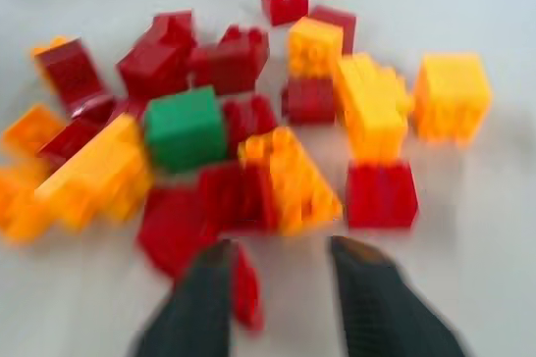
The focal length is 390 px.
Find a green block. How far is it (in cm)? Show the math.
Pixel: (186, 136)
Edges: (146, 140), (223, 122)
Size in the image = sqrt((223 - 146)^2 + (140 - 122)^2) = 79 px
True size ≈ 3.8 cm
Distance = focal length * true size / size in the image = 390 * 3.8 / 79 = 18.8 cm
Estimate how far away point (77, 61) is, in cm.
23.1
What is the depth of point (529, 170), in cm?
19.4
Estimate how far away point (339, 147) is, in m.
0.208
